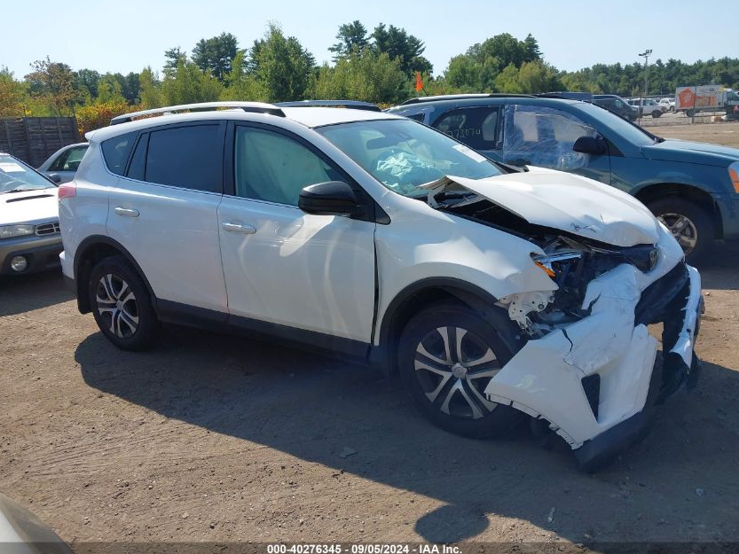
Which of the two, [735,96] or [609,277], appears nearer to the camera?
[609,277]

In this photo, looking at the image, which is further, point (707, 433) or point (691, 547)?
point (707, 433)

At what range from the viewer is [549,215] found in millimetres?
3589

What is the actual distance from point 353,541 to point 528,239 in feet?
5.66

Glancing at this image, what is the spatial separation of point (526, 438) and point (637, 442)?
0.61 m

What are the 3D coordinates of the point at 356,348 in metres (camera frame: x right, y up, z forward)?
(-0.08, -0.42, 4.00)

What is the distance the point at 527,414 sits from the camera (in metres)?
3.44

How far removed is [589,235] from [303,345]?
5.98 feet

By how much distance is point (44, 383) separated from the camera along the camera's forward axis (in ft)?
16.4

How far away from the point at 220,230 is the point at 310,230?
73cm

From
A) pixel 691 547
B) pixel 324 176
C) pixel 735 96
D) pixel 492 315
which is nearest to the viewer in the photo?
pixel 691 547

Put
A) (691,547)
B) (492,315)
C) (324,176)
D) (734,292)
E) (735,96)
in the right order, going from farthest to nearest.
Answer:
(735,96) > (734,292) > (324,176) > (492,315) > (691,547)

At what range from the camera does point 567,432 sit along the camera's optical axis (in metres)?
3.21

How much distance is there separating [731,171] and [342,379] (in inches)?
178

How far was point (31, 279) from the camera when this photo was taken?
8.20 meters

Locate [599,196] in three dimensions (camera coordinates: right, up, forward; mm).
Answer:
(1388, 488, 4111)

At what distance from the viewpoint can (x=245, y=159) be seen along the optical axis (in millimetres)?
4522

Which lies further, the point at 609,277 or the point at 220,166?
the point at 220,166

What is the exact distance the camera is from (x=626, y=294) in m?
3.51

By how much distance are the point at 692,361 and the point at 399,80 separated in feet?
126

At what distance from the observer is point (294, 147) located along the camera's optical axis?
169 inches

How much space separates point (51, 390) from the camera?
191 inches

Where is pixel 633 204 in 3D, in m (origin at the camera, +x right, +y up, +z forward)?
(1.67, 0.46, 4.31)
